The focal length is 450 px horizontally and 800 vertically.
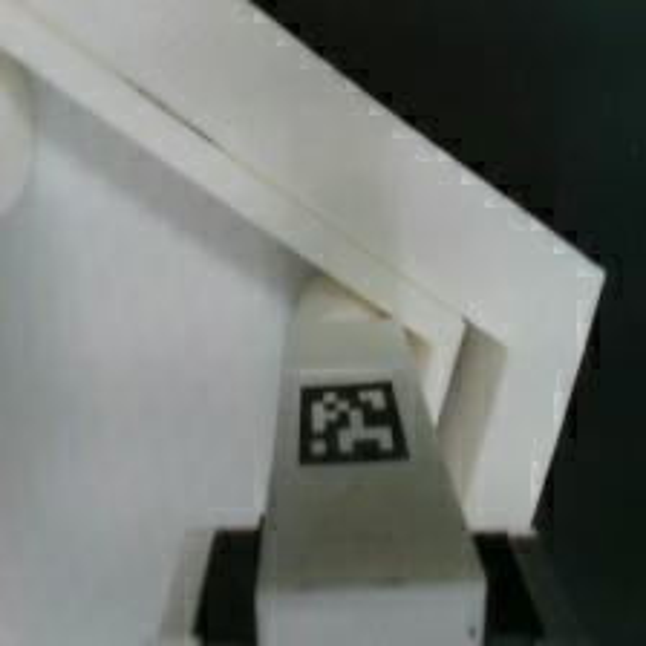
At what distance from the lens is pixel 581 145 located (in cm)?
14.5

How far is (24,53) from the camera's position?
0.362 feet

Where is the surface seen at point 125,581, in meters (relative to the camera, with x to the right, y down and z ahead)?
(-0.072, 0.053, 0.163)

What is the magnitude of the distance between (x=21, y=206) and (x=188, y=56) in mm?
70

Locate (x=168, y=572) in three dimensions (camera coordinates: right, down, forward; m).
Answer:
(-0.056, 0.051, 0.163)

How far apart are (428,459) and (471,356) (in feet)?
0.215

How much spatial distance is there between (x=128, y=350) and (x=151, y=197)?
0.098 feet

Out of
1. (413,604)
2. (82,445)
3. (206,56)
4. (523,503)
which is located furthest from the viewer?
(82,445)

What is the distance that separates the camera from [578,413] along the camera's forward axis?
15.9cm

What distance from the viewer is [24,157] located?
133 millimetres

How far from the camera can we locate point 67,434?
0.502ft

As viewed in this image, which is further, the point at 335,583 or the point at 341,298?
the point at 341,298

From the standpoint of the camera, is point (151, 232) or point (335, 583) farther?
point (151, 232)

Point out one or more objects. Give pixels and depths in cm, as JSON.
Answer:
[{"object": "tabletop", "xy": [131, 347], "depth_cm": 14.9}]

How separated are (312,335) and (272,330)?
0.042 meters

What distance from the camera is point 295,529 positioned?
65 mm

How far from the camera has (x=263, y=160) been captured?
0.114m

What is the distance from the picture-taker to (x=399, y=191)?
117 mm
